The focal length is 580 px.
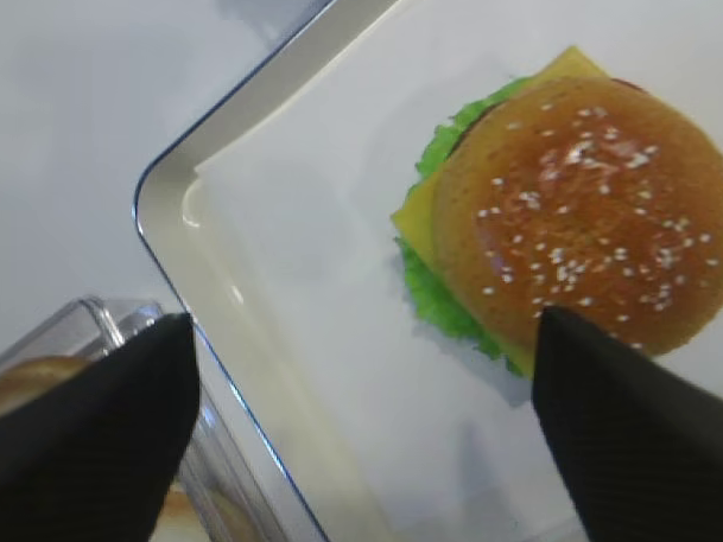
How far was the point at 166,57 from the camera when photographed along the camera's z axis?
0.310 m

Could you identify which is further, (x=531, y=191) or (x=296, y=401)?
(x=296, y=401)

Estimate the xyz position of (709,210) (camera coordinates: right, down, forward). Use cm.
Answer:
(9.8, -1.7, 16.5)

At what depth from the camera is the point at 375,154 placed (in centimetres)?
27.2

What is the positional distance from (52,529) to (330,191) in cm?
22.2

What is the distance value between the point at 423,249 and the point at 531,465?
110mm

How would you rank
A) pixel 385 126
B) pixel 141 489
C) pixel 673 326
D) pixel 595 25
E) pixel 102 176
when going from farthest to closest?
pixel 102 176, pixel 385 126, pixel 595 25, pixel 673 326, pixel 141 489

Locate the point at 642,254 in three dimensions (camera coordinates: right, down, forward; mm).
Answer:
(79, -5, 165)

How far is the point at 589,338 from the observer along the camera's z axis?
0.102m

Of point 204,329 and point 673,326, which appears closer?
point 673,326

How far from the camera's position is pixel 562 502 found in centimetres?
25.5

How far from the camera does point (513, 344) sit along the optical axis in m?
0.198

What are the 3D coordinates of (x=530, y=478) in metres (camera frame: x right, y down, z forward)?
(0.073, 0.089, 0.258)

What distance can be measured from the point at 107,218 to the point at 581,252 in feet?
0.861

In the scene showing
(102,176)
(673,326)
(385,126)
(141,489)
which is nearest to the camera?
(141,489)

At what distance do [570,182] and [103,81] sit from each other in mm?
271

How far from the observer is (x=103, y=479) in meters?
0.084

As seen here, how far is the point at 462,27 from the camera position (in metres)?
0.256

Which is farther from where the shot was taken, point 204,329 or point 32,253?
point 32,253

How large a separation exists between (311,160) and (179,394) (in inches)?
7.39

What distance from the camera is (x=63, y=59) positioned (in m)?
0.334

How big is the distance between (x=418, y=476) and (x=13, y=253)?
0.270 meters

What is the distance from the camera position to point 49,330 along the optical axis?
0.937ft
